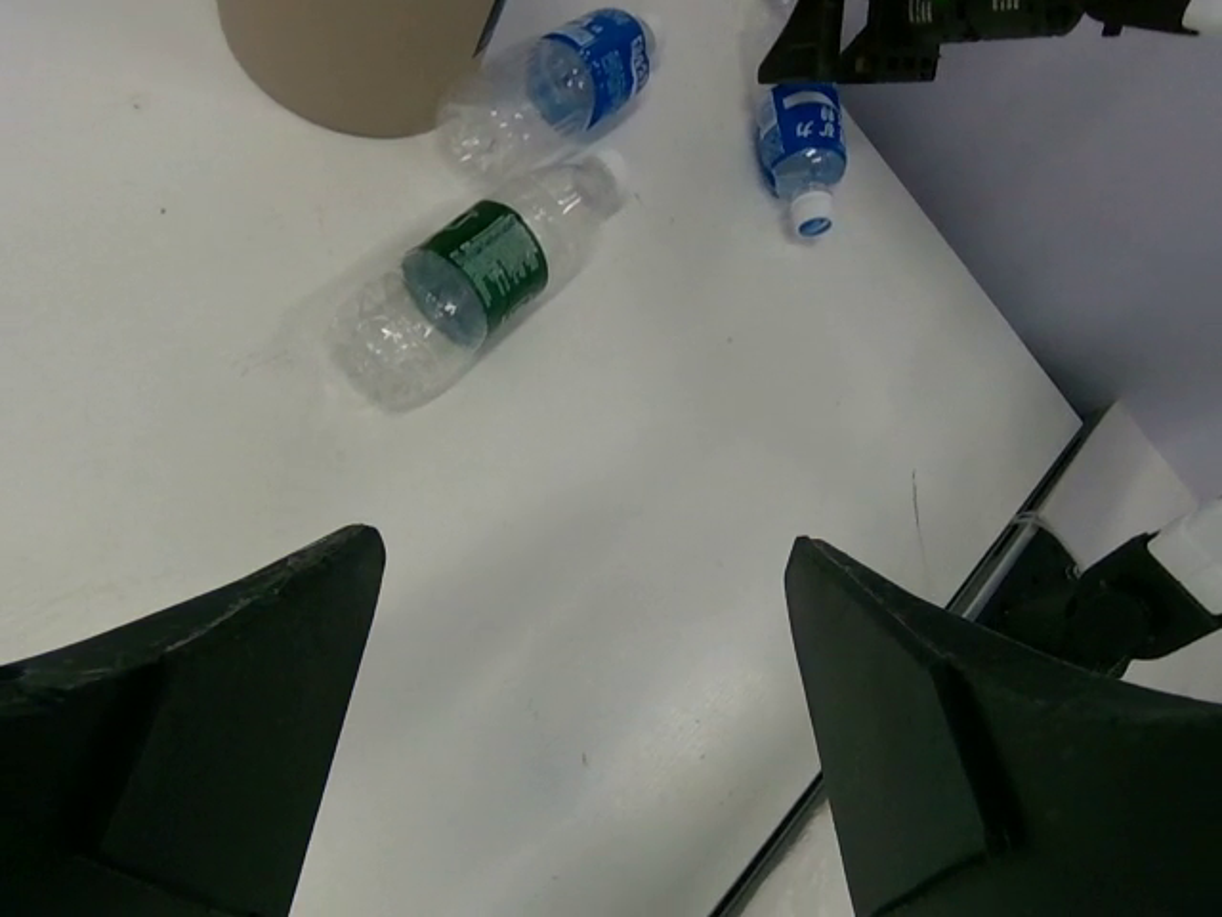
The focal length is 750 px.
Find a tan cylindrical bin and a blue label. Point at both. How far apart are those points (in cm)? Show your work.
Tan cylindrical bin: pixel (363, 67), depth ≈ 41.6 cm
Blue label: pixel (799, 113), depth ≈ 57.1 cm
Gap across the image ≈ 28.6 cm
Depth gap = 57.1 - 41.6 = 15.5 cm
Distance = √(gap across the image² + depth gap²) = √(28.6² + 15.5²) = 32.5 cm
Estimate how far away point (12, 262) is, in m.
0.369
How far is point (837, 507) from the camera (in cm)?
52.9
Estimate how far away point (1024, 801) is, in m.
0.065
